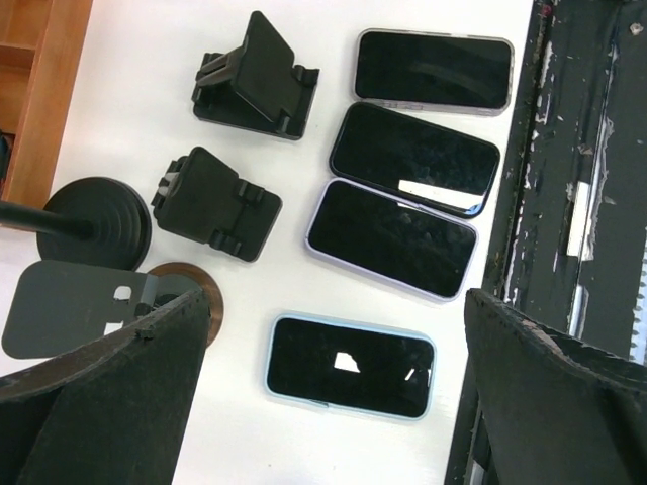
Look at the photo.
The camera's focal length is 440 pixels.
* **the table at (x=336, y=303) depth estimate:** 40.9 centimeters
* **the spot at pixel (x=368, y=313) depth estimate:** 40.4 centimeters
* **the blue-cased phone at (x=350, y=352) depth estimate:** 39.2 centimeters
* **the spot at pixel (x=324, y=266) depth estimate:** 41.4 centimeters
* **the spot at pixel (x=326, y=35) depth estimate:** 43.9 centimeters
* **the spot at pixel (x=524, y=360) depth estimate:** 9.7 centimeters
